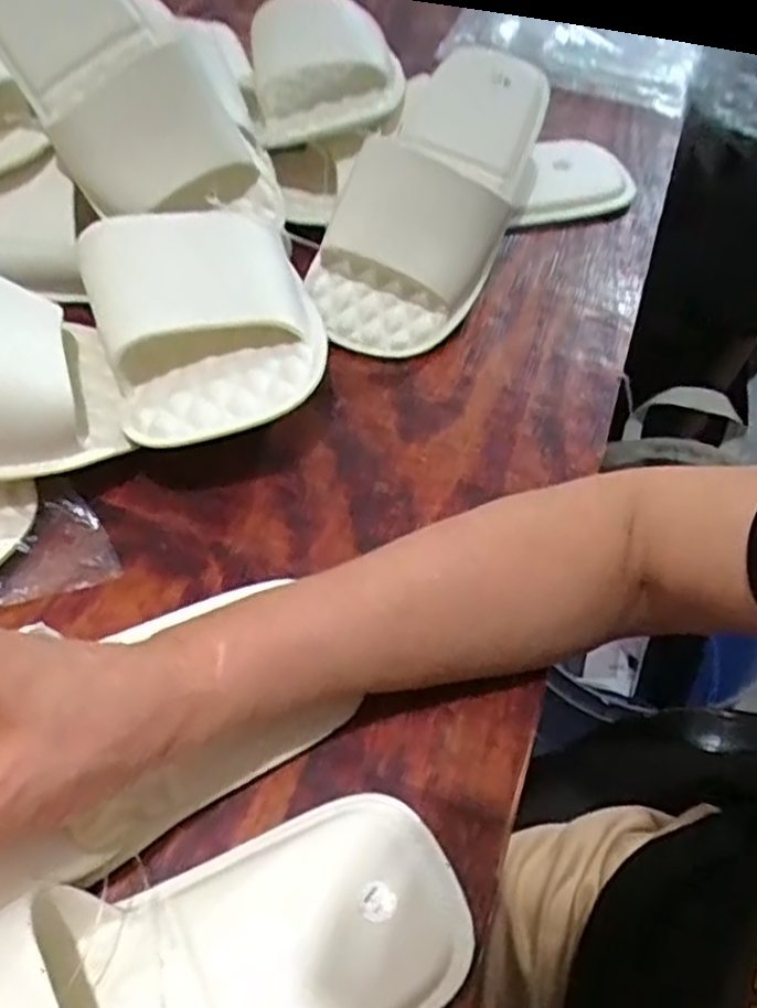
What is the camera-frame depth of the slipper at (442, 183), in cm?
48.3
